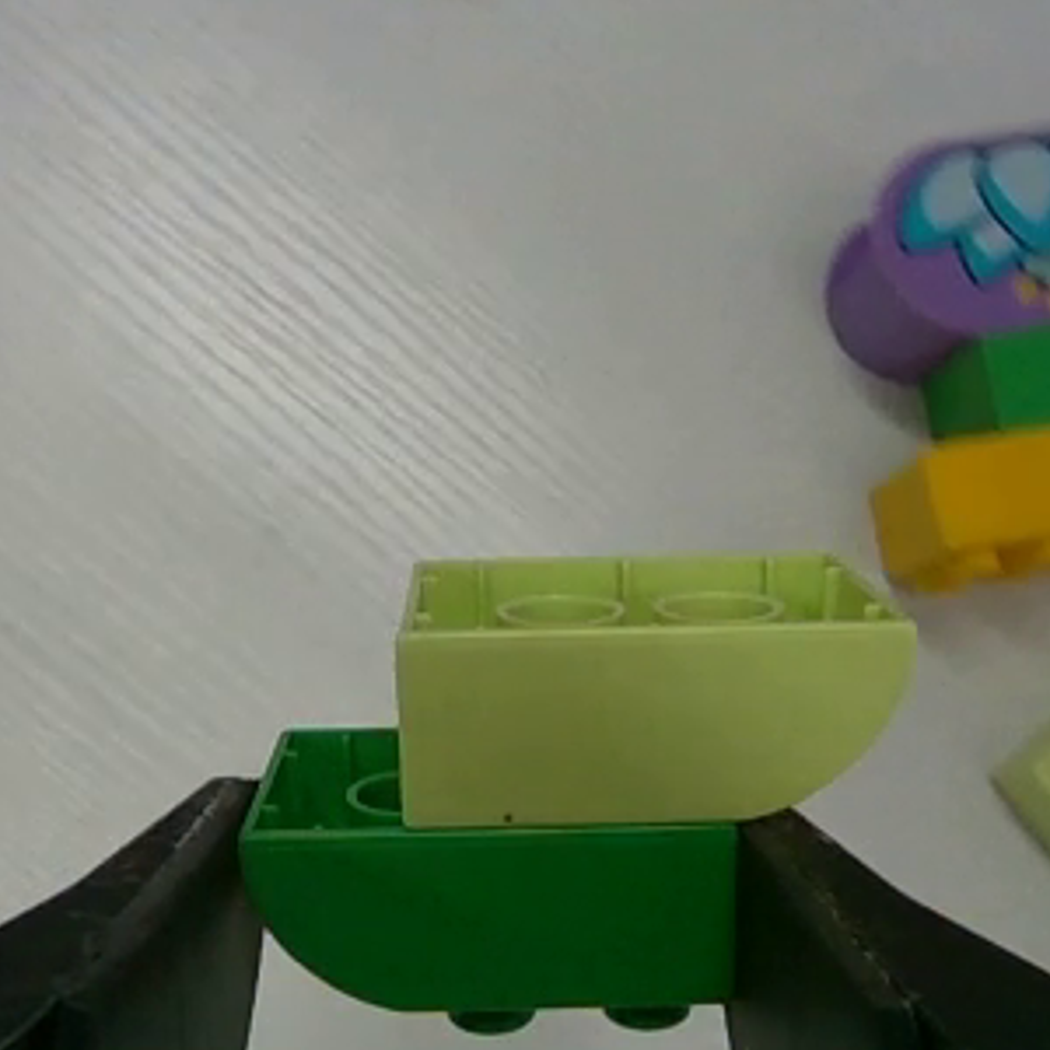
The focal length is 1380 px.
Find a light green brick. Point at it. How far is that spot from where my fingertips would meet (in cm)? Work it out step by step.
Where the fingertips would meet: pixel (485, 814), depth ≈ 14.9 cm
Light green brick: pixel (645, 691), depth ≈ 12.7 cm
Ahead = object depth - fingertip depth = 12.7 - 14.9 = -2.2 cm
Right of the fingertips ≈ 1.5 cm
Down from the fingertips ≈ -1.4 cm
Total distance = √(ahead² + right² + down²) = √((-2.2)² + 1.5² + (-1.4)²) = 3.0 cm
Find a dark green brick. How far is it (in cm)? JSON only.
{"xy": [491, 908], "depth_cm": 13.3}
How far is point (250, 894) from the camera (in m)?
0.134
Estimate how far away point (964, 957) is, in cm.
9.4
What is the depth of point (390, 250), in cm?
28.0
